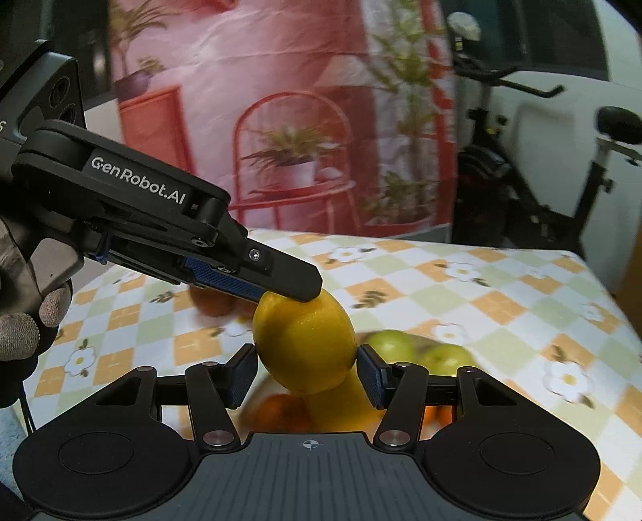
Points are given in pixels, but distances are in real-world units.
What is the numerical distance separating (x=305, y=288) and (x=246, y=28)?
971 millimetres

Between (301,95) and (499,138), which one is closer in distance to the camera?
(301,95)

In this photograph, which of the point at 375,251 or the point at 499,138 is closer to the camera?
the point at 375,251

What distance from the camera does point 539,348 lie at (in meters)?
0.23

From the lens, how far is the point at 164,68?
2.143 feet

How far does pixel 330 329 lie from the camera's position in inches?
5.03

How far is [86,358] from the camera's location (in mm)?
302

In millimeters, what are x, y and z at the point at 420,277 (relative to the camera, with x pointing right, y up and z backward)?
(150, 3, -380)

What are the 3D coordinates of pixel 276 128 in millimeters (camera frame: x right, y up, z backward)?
(-99, 483, -865)

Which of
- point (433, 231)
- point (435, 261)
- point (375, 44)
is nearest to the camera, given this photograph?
point (435, 261)

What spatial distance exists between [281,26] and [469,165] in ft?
3.14

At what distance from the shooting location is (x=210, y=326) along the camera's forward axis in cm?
34.1

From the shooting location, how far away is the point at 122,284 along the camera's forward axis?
0.47m

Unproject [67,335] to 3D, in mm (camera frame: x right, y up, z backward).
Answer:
(-371, -85, -346)

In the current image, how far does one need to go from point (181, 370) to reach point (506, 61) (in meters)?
1.87

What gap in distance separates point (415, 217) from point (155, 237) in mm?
1223

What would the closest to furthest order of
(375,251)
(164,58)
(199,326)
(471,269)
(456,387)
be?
1. (456,387)
2. (199,326)
3. (471,269)
4. (375,251)
5. (164,58)

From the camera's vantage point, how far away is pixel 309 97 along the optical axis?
0.84m

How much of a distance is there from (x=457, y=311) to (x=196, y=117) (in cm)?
86.3

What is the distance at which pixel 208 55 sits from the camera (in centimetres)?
68.1

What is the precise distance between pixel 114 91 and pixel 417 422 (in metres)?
1.03

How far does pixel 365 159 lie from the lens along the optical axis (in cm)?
101.0

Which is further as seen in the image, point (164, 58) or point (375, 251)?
point (164, 58)
